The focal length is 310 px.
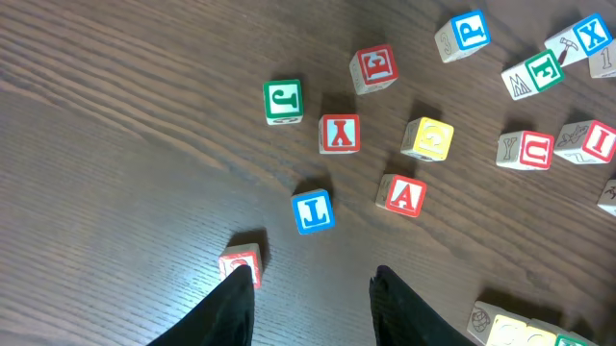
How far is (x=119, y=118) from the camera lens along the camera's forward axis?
0.881ft

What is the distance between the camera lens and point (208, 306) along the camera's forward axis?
0.070 meters

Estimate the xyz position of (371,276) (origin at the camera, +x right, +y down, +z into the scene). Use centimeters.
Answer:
(5.6, 9.5, 28.7)

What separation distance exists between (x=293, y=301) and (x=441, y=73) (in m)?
0.252

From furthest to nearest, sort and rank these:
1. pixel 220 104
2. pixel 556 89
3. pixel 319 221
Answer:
pixel 556 89 > pixel 220 104 > pixel 319 221

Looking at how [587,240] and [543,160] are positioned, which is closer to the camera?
[543,160]

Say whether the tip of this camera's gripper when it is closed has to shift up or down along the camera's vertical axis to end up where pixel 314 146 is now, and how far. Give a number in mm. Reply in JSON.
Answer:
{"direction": "up", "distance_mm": 58}

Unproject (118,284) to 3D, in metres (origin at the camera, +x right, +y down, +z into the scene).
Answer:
(-0.165, 0.096, 0.268)

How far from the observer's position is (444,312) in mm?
294

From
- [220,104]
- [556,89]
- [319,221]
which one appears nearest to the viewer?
[319,221]

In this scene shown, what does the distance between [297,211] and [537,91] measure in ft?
0.771

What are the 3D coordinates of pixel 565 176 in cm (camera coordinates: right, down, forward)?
(25.1, 0.3, 30.5)

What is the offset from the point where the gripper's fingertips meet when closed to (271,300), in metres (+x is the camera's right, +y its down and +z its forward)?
(-0.033, 0.080, 0.184)

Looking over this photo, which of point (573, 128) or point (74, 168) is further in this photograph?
point (573, 128)

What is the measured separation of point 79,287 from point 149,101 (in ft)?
0.561

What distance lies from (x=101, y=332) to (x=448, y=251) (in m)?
0.317

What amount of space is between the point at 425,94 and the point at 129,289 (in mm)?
318

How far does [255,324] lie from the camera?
0.913ft

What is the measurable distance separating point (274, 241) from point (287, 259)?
0.79 inches

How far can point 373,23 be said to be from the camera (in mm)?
289

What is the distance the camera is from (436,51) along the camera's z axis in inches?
11.56

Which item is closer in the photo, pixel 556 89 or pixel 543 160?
pixel 543 160

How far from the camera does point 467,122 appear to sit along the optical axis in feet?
0.971

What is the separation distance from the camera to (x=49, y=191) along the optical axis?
26.3cm

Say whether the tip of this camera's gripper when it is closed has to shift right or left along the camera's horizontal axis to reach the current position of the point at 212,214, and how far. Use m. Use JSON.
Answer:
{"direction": "left", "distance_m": 0.085}

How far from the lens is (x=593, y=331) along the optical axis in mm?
307

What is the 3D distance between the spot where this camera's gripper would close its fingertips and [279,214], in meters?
0.187
